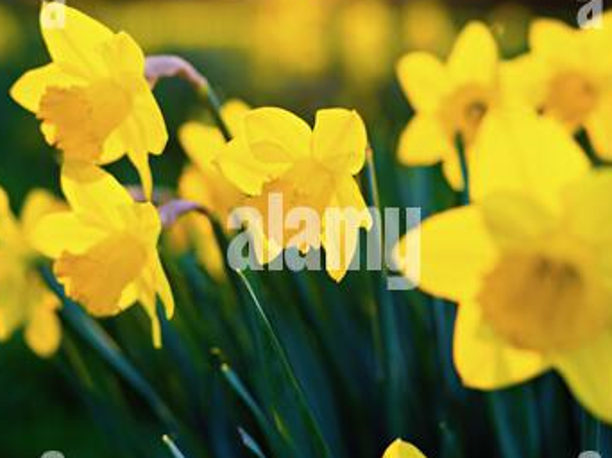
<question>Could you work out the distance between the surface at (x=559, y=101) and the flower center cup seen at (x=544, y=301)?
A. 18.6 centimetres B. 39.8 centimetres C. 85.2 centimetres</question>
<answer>A.</answer>
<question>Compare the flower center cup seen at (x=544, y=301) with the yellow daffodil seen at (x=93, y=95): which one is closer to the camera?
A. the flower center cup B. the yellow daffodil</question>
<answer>A.</answer>
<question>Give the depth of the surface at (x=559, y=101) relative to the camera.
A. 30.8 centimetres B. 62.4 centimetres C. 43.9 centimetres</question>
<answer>B.</answer>
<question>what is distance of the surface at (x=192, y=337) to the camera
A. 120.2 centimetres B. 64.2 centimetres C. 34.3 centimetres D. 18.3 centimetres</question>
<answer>B.</answer>
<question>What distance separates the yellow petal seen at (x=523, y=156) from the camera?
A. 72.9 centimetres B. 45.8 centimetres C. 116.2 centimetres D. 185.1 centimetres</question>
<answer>B.</answer>
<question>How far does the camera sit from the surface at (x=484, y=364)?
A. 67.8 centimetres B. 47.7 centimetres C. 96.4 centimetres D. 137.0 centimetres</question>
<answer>B.</answer>
